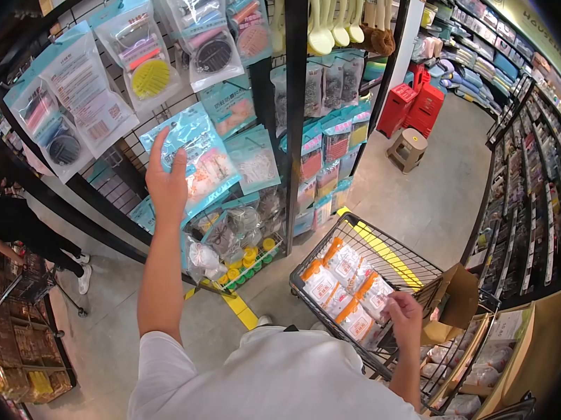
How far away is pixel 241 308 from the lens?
1.247 metres

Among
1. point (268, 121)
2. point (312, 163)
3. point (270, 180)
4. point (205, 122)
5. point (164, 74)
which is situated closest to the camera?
point (164, 74)

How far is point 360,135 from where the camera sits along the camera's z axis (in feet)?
2.748

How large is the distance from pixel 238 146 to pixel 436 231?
6.035 ft

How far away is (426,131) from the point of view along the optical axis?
183.1 centimetres

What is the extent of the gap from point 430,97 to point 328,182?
66.69 inches

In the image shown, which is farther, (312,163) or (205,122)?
(312,163)

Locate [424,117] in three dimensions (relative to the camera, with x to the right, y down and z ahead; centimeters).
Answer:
(151.4, -95.8, 172.9)

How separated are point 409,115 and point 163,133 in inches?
95.80

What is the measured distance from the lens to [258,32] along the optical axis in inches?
10.67

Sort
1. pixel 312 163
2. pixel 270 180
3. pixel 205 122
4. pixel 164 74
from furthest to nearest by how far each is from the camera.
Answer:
pixel 312 163 → pixel 270 180 → pixel 205 122 → pixel 164 74

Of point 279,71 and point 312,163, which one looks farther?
point 312,163

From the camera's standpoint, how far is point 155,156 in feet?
0.922

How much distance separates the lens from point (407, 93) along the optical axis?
4.982ft

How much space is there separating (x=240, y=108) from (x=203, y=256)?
0.463 m

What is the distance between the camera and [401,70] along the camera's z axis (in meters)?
1.425

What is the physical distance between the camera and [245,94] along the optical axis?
0.458m

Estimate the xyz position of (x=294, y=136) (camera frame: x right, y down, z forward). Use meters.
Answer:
(0.038, -0.188, 0.527)

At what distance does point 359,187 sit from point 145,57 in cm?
168.5

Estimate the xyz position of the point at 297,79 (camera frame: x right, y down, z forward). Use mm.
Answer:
(38, -269, 384)

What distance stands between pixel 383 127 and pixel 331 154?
59.46 inches

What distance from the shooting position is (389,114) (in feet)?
5.691
